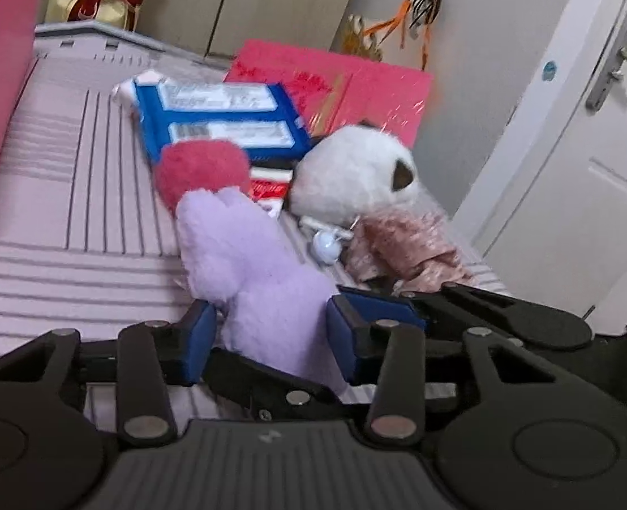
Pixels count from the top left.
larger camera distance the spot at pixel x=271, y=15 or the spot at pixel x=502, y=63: spot at pixel x=271, y=15
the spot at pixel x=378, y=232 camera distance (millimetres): 242
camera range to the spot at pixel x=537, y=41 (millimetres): 567
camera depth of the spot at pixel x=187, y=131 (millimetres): 261
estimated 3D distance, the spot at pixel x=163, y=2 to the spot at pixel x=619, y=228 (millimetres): 1371
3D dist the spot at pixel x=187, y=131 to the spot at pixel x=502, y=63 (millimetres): 616
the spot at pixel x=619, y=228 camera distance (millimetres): 992
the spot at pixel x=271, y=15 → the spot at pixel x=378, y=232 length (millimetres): 958
